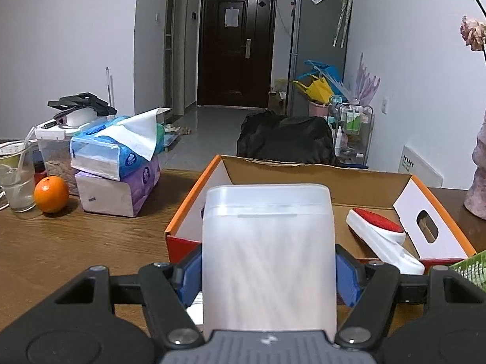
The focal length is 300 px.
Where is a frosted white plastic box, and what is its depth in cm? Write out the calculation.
Pixel: (268, 254)
Endpoints: (202, 260), (336, 262)
Apparent size = sqrt((336 - 202)^2 + (262 - 260)^2) = 134 px
Physical size ≈ 6.0 cm
Depth = focal length * physical size / apparent size = 300 * 6.0 / 134 = 13.4 cm
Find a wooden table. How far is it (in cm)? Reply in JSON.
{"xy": [36, 242], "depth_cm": 31.3}
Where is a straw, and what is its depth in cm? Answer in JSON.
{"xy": [25, 146], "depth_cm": 37.0}
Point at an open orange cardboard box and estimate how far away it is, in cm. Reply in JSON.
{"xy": [189, 206], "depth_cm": 32.0}
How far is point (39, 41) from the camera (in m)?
2.07
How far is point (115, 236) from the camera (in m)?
0.36
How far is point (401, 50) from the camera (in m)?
1.47
